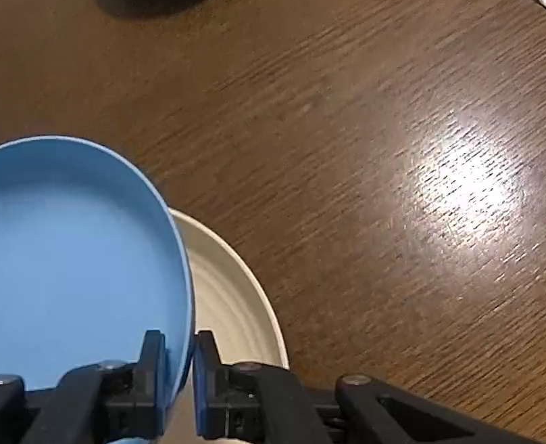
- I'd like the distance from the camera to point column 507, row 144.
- 23.9 centimetres
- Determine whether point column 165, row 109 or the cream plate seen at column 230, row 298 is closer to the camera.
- the cream plate seen at column 230, row 298
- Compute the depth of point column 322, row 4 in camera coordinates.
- 29.8 centimetres
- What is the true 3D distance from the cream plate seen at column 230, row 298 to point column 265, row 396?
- 14.3 centimetres
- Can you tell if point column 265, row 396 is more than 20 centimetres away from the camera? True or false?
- false
